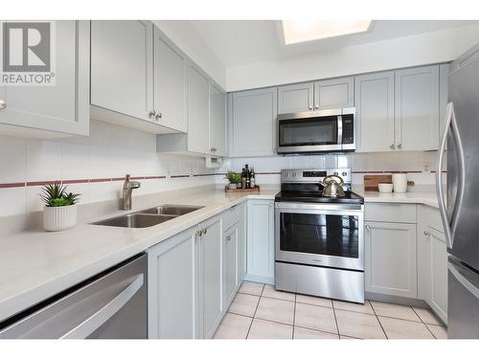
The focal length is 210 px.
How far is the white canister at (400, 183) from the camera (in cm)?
213.3
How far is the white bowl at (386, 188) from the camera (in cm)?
214.5
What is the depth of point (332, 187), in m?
2.018
